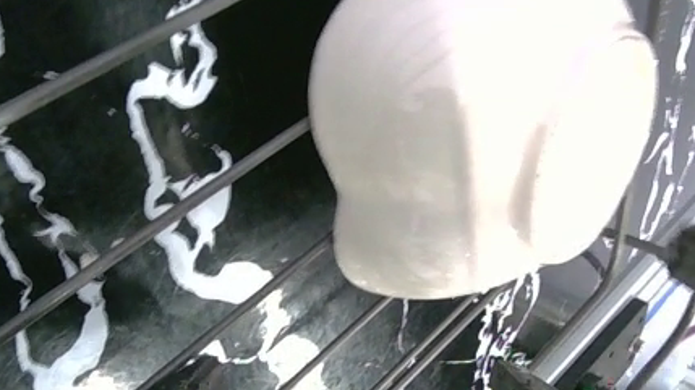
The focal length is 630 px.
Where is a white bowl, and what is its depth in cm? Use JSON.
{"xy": [481, 89], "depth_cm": 11.7}
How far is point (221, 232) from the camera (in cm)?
15.5
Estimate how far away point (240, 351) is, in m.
0.179
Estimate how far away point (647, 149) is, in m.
0.339
